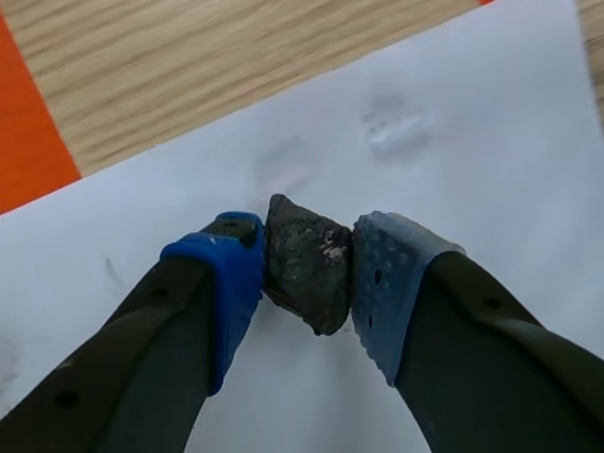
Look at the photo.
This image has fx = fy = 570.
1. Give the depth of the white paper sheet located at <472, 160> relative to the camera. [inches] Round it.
The depth is 5 in.
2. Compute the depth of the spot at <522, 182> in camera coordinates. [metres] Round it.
The depth is 0.14 m.
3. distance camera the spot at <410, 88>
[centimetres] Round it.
Estimated at 13 cm.
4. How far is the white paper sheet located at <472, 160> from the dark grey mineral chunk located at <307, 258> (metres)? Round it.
Around 0.05 m, point to point.
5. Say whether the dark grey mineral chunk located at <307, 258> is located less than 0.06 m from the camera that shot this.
nope
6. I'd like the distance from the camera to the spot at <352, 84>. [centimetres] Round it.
It's 13 cm away.
